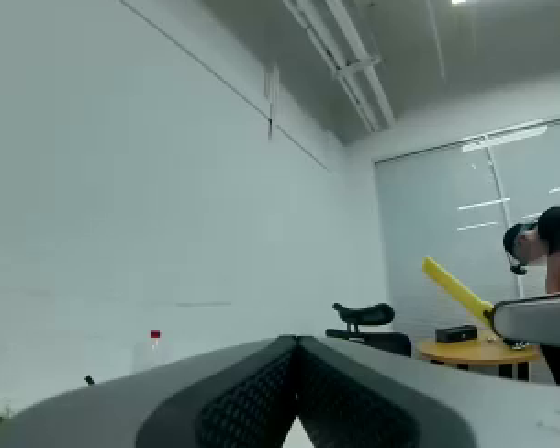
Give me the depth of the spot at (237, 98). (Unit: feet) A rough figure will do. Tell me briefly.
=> The spot at (237, 98) lies at roughly 4 feet from the camera.
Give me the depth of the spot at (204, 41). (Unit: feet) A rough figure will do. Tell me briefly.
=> The spot at (204, 41) lies at roughly 4 feet from the camera.
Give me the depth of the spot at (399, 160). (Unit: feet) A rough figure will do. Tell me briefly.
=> The spot at (399, 160) lies at roughly 8 feet from the camera.
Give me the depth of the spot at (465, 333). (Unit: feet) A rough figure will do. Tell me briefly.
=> The spot at (465, 333) lies at roughly 5 feet from the camera.
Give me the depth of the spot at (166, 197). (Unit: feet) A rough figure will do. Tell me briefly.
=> The spot at (166, 197) lies at roughly 3 feet from the camera.
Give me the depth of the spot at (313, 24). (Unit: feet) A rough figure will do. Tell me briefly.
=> The spot at (313, 24) lies at roughly 5 feet from the camera.
